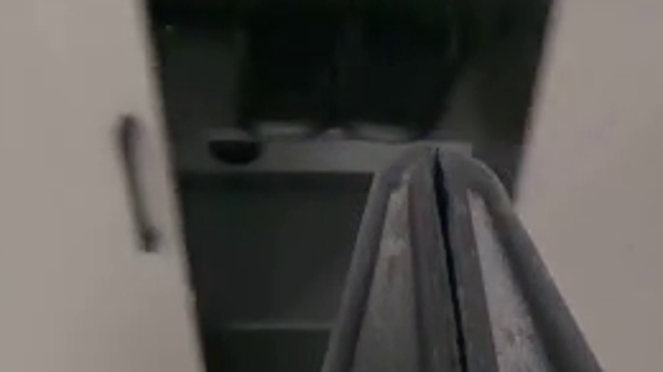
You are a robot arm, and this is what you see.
Give me the depth of pixel column 314, row 205.
A. 54.4 inches B. 113.9 inches C. 26.0 inches
C
How much is the distance from pixel column 105, row 279 to pixel column 302, row 352?
A. 25.0 inches B. 51.8 inches C. 12.1 inches
C
Estimate depth: pixel column 266, row 256.
A. 15.4 inches B. 24.5 inches C. 38.8 inches
B
Depth-wise, which is further back, pixel column 475, row 42 or pixel column 302, row 352?
A. pixel column 302, row 352 B. pixel column 475, row 42
A
What is the distance between the camera and pixel column 572, row 93?
A. 14.9 inches B. 25.9 inches
A
Length of the straight line joining pixel column 620, row 11 and pixel column 266, row 256?
A. 29.4 inches B. 13.6 inches C. 6.3 inches
B
Please estimate how far pixel column 314, row 205 lies from pixel column 572, row 93.
A. 5.6 inches B. 12.3 inches
B
In this picture, how far from the camera is pixel column 105, row 279?
A. 9.0 inches B. 18.3 inches
B
